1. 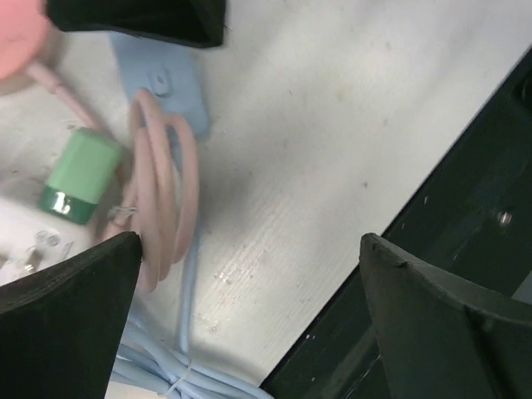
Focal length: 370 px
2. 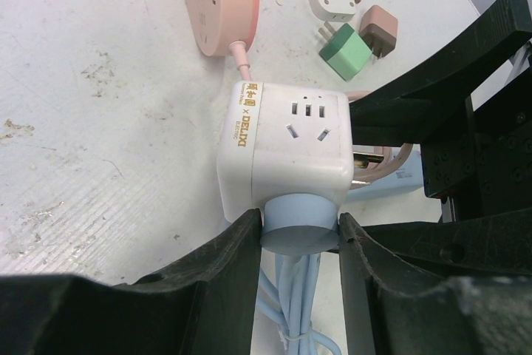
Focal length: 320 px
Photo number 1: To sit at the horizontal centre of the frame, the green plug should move right.
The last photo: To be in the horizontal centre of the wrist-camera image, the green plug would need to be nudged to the left.
